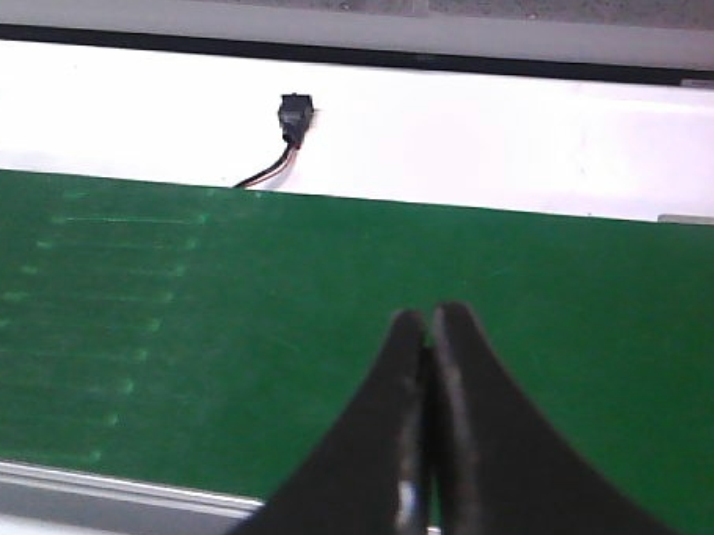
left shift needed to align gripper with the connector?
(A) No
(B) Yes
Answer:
B
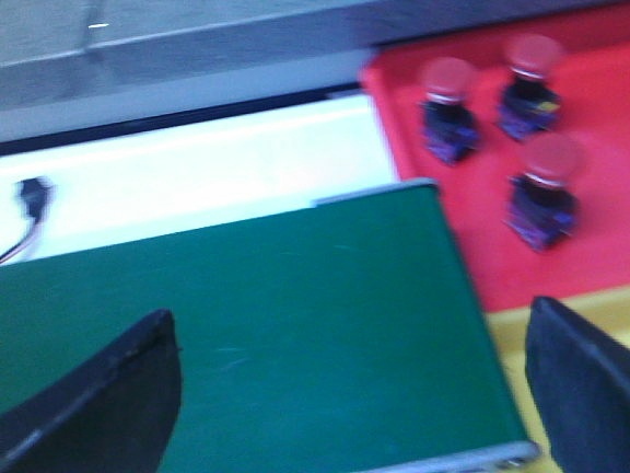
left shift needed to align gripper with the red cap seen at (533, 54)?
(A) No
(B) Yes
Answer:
A
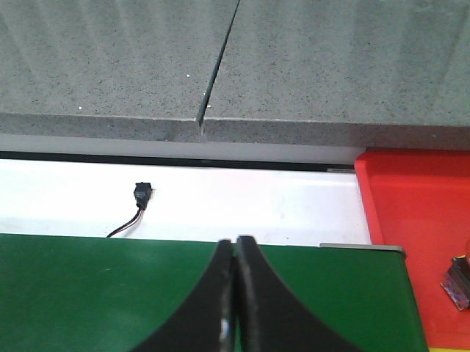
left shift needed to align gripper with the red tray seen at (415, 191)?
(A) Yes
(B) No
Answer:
B
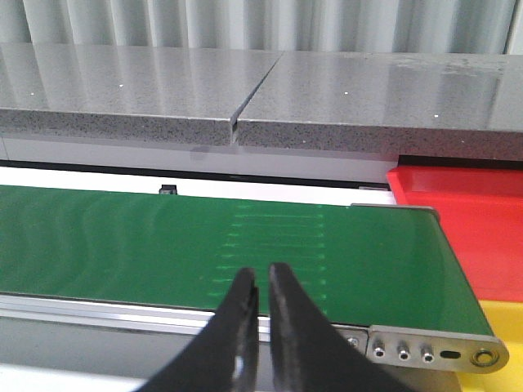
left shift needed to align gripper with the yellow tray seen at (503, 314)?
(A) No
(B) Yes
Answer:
A
